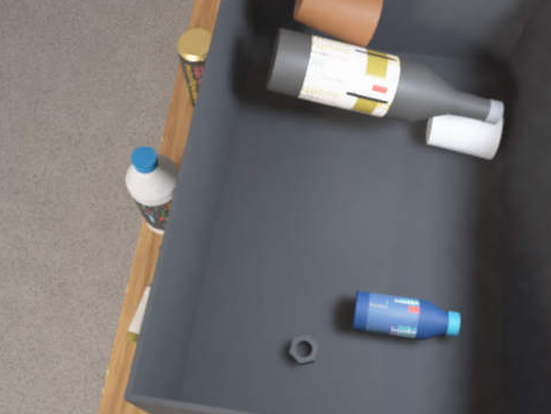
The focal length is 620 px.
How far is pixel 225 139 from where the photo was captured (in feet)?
2.763

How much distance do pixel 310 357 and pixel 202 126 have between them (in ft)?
1.005

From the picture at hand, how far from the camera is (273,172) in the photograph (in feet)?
2.886

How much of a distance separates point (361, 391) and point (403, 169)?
31.6 cm

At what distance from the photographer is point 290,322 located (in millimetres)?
785

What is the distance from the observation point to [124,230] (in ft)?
6.192

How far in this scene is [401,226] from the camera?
83.8 centimetres

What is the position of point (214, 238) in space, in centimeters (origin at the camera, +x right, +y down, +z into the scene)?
(-8.3, 4.3, 83.8)

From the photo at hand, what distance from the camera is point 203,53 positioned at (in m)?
0.808

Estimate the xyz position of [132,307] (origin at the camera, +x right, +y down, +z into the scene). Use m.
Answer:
(-0.188, 0.131, 0.802)

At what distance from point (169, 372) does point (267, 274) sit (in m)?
0.196

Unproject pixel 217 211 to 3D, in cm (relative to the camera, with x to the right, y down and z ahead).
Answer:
(-8.0, 0.7, 84.9)

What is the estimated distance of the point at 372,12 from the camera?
743mm

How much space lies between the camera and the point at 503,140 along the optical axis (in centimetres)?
89.2

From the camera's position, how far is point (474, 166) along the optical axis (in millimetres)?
875
